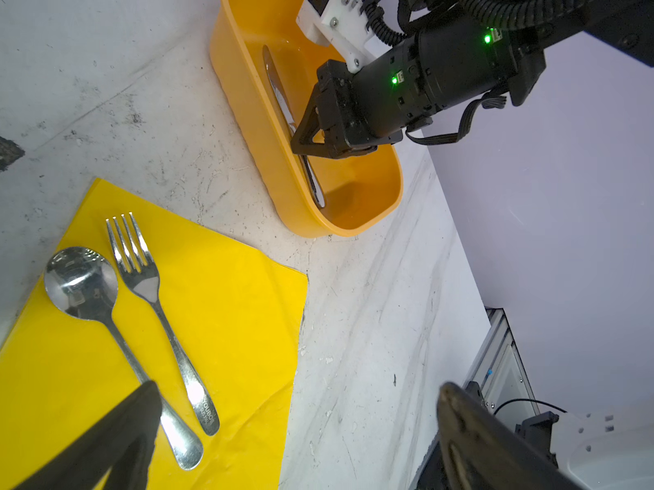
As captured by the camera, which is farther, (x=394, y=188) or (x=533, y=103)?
(x=533, y=103)

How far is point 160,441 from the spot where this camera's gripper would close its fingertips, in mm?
158

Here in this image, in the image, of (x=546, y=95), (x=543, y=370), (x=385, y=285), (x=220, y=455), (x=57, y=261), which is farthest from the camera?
(x=543, y=370)

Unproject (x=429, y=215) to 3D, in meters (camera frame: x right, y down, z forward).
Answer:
(0.179, -0.049, 0.507)

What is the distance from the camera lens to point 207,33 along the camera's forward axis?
26.8 centimetres

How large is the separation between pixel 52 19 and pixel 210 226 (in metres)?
0.18

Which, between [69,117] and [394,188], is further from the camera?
[394,188]

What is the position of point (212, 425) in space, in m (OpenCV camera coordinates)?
(-0.088, 0.129, 0.206)

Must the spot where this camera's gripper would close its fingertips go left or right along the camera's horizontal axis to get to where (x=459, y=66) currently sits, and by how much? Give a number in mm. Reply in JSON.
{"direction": "right", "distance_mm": 91}

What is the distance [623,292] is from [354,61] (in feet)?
1.94

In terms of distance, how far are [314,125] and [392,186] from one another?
11.8 centimetres

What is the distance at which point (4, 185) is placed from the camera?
0.498 feet

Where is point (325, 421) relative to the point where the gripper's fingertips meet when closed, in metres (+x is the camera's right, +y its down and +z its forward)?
(0.007, 0.115, 0.186)

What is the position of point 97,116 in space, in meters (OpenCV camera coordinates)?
(-0.172, -0.090, 0.191)

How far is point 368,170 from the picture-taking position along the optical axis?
0.36 metres

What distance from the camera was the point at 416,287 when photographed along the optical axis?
0.44 m

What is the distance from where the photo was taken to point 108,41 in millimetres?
204

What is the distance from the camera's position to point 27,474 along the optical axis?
0.452 ft

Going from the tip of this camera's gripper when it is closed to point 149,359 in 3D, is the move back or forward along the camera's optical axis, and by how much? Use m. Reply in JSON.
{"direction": "forward", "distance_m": 0.092}

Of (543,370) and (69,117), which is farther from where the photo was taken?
(543,370)

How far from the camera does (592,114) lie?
0.45 metres

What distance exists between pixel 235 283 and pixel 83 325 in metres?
0.11

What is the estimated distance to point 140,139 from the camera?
0.21 meters

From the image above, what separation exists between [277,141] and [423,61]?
118 mm

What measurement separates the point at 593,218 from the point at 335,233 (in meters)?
0.50

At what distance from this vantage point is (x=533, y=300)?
600mm

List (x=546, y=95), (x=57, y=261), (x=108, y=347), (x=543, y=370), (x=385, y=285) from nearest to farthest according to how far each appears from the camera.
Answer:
1. (x=57, y=261)
2. (x=108, y=347)
3. (x=385, y=285)
4. (x=546, y=95)
5. (x=543, y=370)
